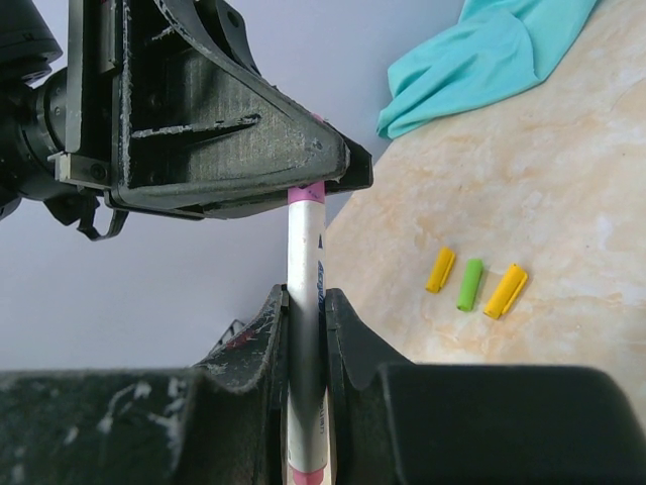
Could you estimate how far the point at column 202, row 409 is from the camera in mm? Maybe 39 mm.
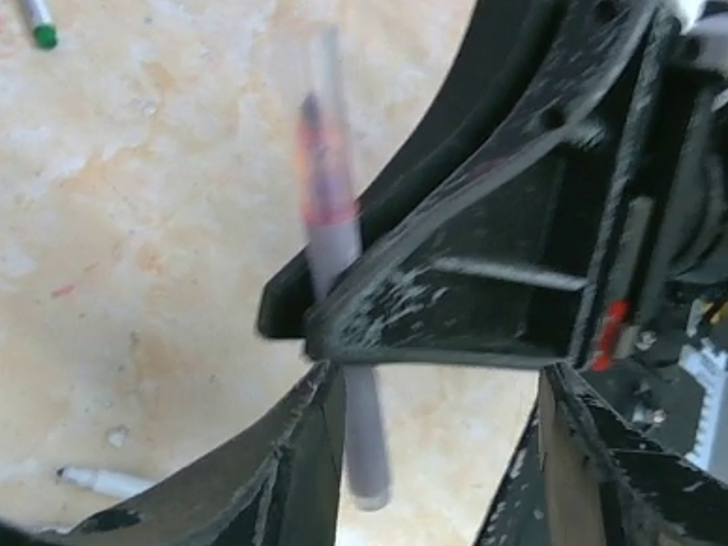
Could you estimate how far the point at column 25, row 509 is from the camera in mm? Maybe 280 mm.
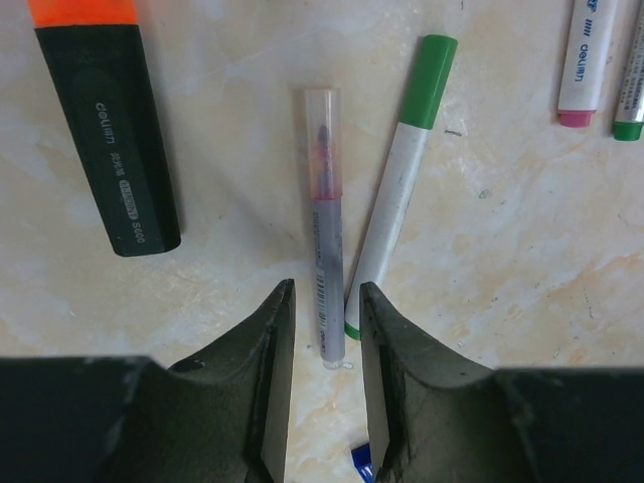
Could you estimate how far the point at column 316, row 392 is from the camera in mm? Maybe 194 mm.
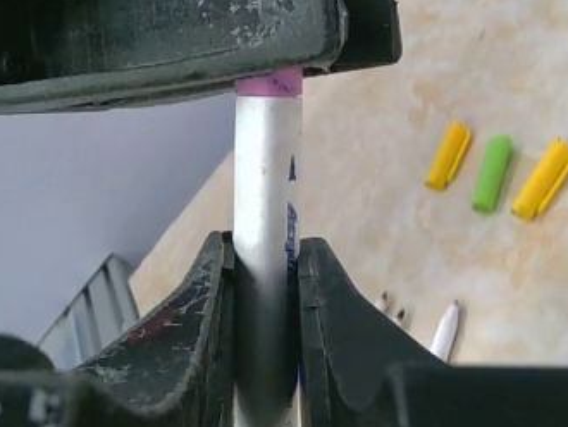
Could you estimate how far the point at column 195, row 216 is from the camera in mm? Maybe 595 mm.
